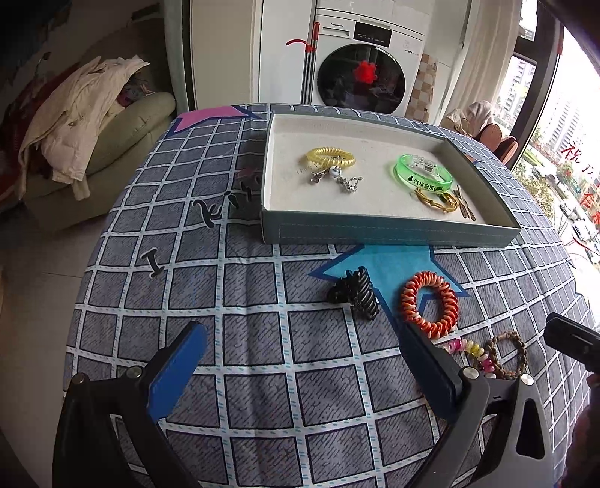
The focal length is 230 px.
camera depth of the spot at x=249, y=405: 11.1 centimeters
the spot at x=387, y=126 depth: 29.2 centimeters
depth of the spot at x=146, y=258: 16.4 centimeters
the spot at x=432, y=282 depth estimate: 16.0 centimeters
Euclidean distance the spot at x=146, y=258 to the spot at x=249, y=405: 14.2 centimeters
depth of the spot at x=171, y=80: 69.9 centimeters
